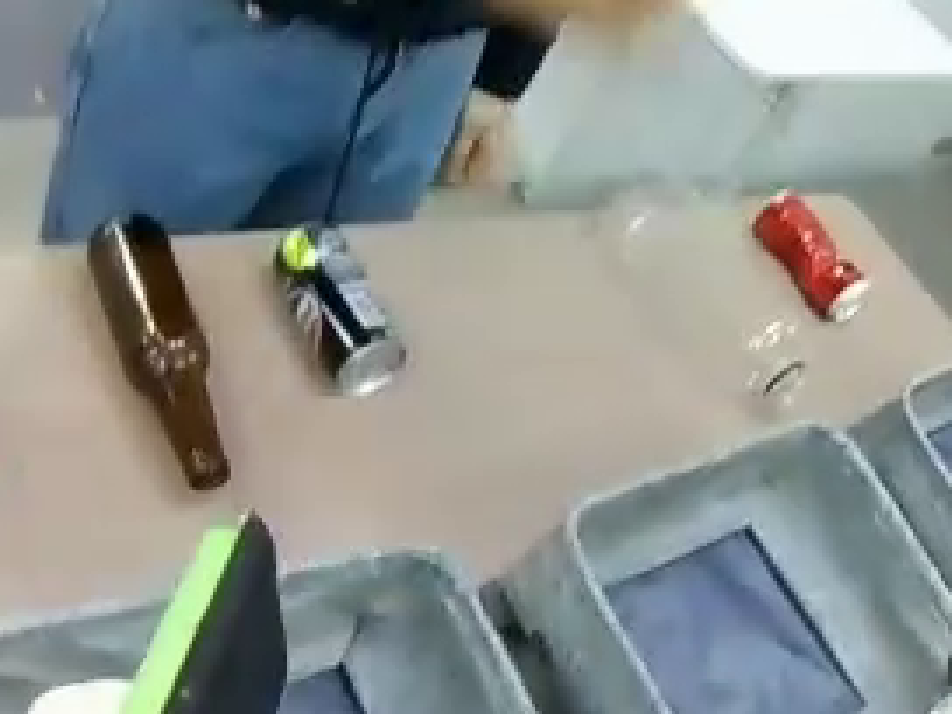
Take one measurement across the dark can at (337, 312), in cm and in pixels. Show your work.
True span: about 10.5 cm
Edges: (294, 229), (377, 387)
Span in pixels = sqrt((377 - 294)^2 + (387 - 229)^2) = 178 px
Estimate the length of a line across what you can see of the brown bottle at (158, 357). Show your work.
True span: about 4.7 cm
Edges: (124, 370), (206, 340)
Span in pixels = sqrt((206 - 124)^2 + (370 - 340)^2) = 87 px
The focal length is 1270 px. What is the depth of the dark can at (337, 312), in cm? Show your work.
Depth = focal length * true span / span in pixels = 1270 * 10.5 / 178 = 74.9 cm
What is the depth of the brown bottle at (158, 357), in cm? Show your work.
Depth = focal length * true span / span in pixels = 1270 * 4.7 / 87 = 68.6 cm
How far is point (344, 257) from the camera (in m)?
0.732
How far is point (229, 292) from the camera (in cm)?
70.9
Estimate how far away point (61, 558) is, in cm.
57.8
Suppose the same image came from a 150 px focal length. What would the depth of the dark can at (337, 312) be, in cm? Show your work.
Depth = focal length * true span / span in pixels = 150 * 10.5 / 178 = 8.8 cm
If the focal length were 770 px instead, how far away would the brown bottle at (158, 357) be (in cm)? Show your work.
Depth = focal length * true span / span in pixels = 770 * 4.7 / 87 = 41.6 cm
